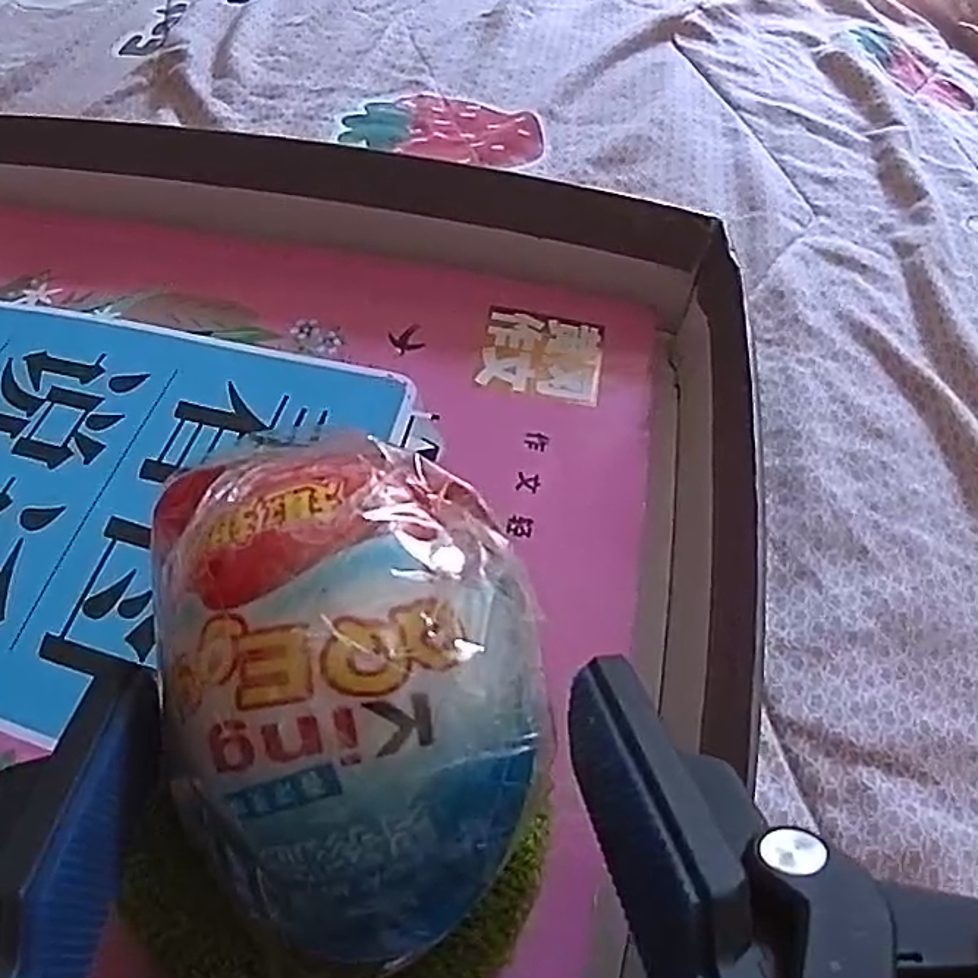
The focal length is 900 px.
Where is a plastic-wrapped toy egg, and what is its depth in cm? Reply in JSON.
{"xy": [352, 725], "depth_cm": 9.7}
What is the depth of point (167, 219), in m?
0.27
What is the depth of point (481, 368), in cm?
22.3
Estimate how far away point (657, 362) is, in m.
0.22
